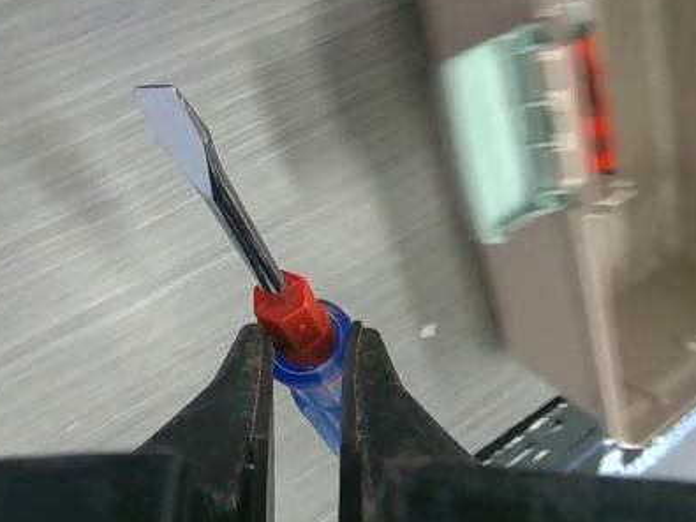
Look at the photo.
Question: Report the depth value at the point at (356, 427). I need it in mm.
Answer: 91 mm from the camera.

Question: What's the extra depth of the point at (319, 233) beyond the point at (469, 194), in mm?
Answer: I'd say 78 mm.

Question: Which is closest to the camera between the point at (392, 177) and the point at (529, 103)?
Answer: The point at (529, 103) is nearer.

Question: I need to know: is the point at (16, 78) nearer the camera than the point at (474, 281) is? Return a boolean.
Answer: true

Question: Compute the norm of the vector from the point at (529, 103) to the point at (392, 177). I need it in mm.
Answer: It comes to 110 mm.

